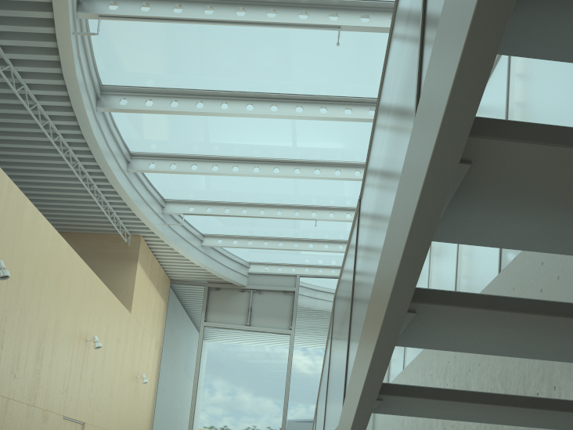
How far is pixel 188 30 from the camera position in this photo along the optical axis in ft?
25.0

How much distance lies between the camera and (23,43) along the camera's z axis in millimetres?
7099

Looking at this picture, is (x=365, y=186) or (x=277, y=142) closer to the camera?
(x=365, y=186)

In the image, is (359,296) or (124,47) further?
(124,47)

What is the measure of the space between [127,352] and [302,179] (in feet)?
13.8

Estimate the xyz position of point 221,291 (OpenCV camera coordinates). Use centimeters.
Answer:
(-146, 169, 1494)

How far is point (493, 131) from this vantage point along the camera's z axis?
120 cm

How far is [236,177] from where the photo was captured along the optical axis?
10.9 m

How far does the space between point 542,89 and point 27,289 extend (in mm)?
5411

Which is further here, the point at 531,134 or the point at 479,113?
the point at 479,113

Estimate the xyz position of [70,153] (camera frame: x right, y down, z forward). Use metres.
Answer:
(-2.76, -0.73, 9.16)

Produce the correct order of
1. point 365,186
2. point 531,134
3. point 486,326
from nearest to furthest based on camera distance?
1. point 531,134
2. point 486,326
3. point 365,186

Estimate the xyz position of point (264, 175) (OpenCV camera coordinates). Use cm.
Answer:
(-32, -53, 1028)

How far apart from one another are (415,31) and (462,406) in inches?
42.7

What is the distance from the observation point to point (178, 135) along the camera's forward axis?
32.1 ft

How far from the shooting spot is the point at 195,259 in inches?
520

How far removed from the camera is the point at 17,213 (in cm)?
709

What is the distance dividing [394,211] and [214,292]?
44.6 ft

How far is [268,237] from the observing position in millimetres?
13464

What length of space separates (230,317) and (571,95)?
34.9 ft

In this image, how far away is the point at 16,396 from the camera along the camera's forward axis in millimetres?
7009

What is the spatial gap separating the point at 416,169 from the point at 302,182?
9.68m

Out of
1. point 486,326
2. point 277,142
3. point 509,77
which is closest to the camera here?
point 486,326
